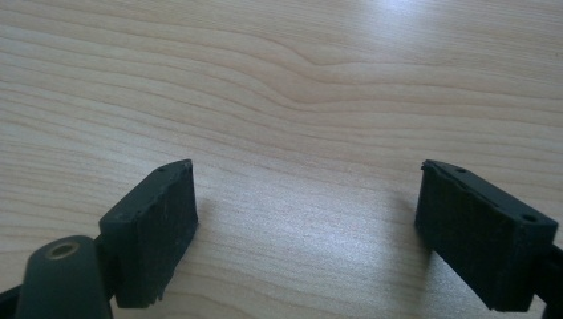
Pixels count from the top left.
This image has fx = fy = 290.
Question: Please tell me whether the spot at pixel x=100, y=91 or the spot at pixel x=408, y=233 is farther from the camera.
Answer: the spot at pixel x=100, y=91

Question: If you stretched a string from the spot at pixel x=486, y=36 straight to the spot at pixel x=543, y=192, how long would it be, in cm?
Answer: 8.7 cm

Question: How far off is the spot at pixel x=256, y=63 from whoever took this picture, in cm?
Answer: 13.9 cm

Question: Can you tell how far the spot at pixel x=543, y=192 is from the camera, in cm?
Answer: 10.7 cm

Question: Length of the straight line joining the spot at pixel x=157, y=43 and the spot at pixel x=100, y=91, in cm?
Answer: 3.8 cm

